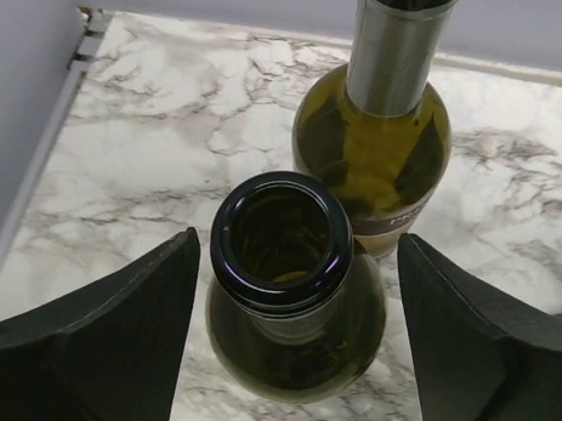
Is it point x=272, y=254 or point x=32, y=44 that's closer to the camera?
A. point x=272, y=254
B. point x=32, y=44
A. point x=272, y=254
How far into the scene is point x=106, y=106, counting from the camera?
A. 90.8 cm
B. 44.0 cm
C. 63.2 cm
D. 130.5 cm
B. 44.0 cm
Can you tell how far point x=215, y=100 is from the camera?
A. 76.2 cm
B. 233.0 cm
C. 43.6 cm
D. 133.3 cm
C. 43.6 cm
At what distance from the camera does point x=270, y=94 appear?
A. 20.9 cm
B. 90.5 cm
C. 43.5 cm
C. 43.5 cm
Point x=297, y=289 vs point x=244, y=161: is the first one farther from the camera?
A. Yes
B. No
B. No
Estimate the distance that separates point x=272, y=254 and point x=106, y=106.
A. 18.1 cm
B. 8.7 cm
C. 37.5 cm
C. 37.5 cm
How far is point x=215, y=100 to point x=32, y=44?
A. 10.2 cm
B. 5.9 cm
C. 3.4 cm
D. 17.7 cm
D. 17.7 cm
